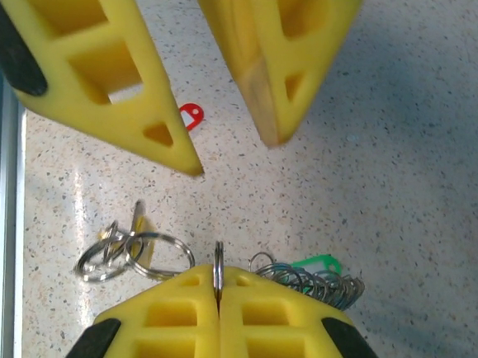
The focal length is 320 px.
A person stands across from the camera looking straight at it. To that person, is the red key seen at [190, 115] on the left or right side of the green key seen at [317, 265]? right
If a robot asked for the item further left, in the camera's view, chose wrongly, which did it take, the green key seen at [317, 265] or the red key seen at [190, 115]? the green key
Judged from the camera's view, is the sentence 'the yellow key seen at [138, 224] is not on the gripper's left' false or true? false
